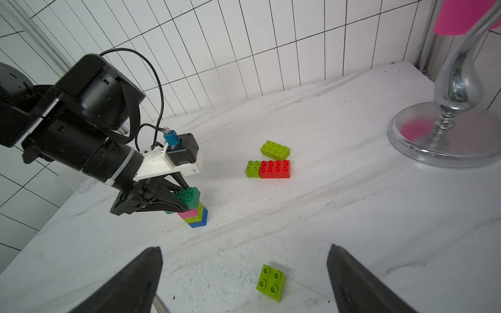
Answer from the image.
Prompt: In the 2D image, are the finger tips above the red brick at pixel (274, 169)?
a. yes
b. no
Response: b

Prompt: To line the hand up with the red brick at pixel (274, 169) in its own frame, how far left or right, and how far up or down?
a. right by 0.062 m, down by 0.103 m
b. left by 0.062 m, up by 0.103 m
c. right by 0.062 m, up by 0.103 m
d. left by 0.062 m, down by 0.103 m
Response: a

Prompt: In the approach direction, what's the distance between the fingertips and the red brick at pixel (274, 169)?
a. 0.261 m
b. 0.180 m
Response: a

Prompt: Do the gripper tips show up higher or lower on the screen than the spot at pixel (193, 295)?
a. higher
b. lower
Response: a

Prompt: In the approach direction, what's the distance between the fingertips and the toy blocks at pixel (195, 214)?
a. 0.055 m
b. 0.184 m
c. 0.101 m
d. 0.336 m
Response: b

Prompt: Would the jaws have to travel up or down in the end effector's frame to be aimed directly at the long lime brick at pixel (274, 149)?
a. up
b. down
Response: b

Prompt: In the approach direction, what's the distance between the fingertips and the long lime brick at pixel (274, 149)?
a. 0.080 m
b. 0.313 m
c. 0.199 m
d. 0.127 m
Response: b

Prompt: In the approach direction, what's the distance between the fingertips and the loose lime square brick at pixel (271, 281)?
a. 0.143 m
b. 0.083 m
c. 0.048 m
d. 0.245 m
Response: b

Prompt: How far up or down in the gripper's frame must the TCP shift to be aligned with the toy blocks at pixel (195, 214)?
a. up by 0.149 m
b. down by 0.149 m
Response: b

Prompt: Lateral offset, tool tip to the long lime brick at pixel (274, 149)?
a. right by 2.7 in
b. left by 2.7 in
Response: a

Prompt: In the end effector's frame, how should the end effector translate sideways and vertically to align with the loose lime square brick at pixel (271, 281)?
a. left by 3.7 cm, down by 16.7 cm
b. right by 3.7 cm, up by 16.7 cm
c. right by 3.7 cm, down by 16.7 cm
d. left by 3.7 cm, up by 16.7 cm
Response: c

